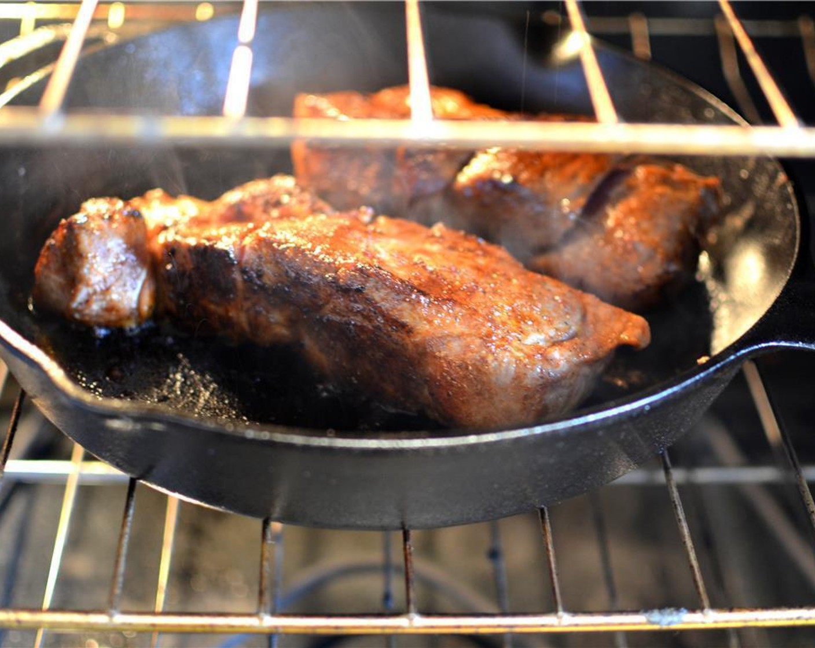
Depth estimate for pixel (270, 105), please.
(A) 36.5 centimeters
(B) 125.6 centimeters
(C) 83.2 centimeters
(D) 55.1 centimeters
D
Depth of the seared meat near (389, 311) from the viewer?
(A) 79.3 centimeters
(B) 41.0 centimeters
B
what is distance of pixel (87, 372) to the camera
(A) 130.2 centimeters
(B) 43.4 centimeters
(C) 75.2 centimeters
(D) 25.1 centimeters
B
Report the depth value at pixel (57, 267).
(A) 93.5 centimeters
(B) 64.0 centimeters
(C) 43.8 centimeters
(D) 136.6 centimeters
C
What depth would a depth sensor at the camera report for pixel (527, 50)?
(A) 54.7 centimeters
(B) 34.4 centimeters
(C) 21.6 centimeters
A
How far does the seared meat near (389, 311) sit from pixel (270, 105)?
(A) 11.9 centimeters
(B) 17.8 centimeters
B
